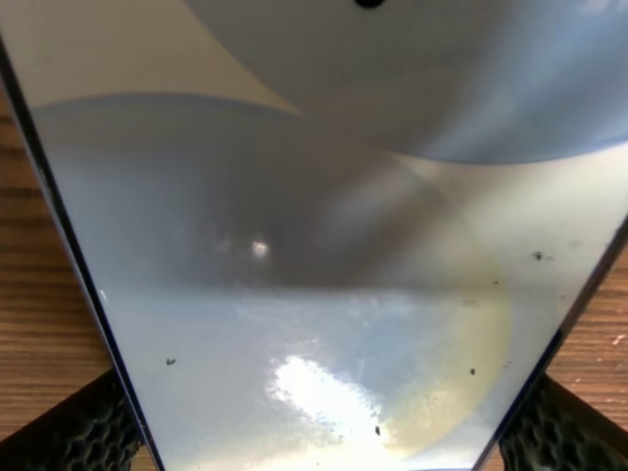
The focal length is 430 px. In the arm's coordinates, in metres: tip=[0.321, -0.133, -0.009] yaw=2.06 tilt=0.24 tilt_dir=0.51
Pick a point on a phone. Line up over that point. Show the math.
Phone: pixel (351, 177)
Going straight down, the gripper lands at: (300, 387)
Error right in the picture ≈ 0.006 m
Error up in the picture ≈ 0.060 m
Picture right, in the arm's axes = (cos(yaw), sin(yaw)) = (cos(2.06), sin(2.06)) = (-0.470, 0.883)
Picture up, in the arm's axes = (-sin(yaw), cos(yaw)) = (-0.883, -0.470)
Move = error right * picture right + error up * picture up = 0.006 * (-0.470, 0.883) + 0.060 * (-0.883, -0.470) = (-0.056, -0.023) m
New position = tip + move = (0.321, -0.133) + (-0.056, -0.023) = (0.265, -0.156) m
Distance to move = sqrt((-0.056)^2 + (-0.023)^2) = 0.061 m
Lined up to begin with (within 0.02 m)? 0.061 >= 0.02, so no
